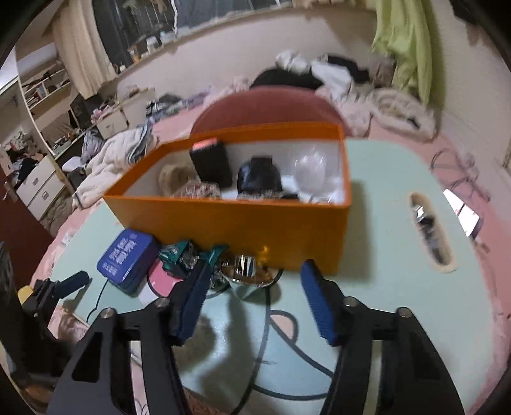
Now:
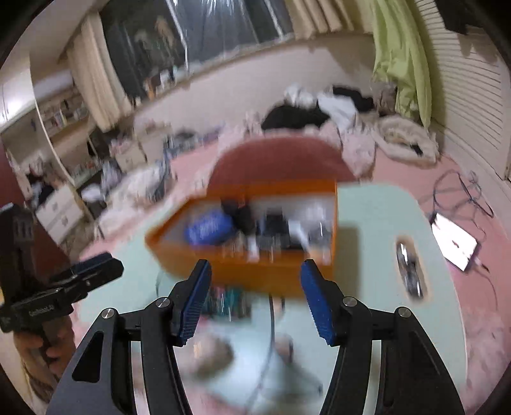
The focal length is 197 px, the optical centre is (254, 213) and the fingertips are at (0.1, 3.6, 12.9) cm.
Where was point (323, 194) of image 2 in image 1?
[323, 141]
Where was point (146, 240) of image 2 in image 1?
[108, 193]
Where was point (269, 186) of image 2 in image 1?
[260, 125]
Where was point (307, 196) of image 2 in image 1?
[304, 142]
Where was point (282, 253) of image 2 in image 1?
[275, 201]
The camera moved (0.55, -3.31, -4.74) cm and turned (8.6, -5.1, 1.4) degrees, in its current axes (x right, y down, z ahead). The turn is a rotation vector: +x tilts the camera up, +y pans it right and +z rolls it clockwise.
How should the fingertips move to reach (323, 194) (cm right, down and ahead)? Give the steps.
Same point in image 1: (323, 141)
Lens distortion: too large to triangulate
Depth: about 24.8 cm
Right of the camera: about 9.1 cm
Down from the camera: about -2.5 cm
From the fingertips = (right, down, depth) - fingertips = (9.1, -2.5, 24.8) - (0.1, 3.6, 12.9) = (9.0, -6.1, 11.9) cm
Between the fingers? no
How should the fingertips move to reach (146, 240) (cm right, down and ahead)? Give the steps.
Same point in image 1: (108, 193)
Lens distortion: too large to triangulate
Depth: about 24.5 cm
Right of the camera: about -15.2 cm
Down from the camera: about 3.8 cm
From the fingertips = (right, down, depth) - fingertips = (-15.2, 3.8, 24.5) - (0.1, 3.6, 12.9) = (-15.3, 0.2, 11.6) cm
Between the fingers? no
